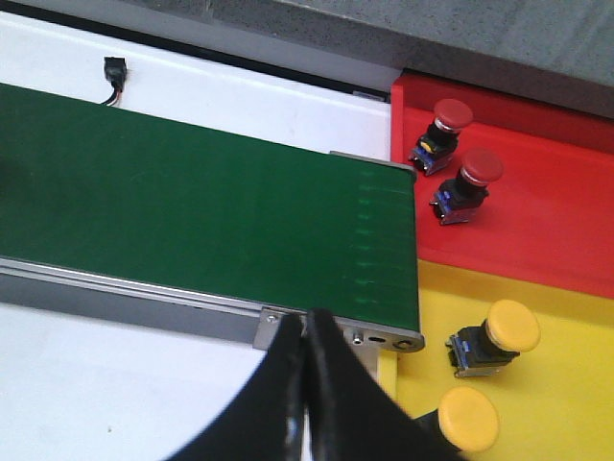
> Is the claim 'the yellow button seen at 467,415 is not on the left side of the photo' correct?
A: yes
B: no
A
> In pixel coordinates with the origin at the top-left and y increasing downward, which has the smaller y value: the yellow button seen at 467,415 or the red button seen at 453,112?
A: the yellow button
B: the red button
B
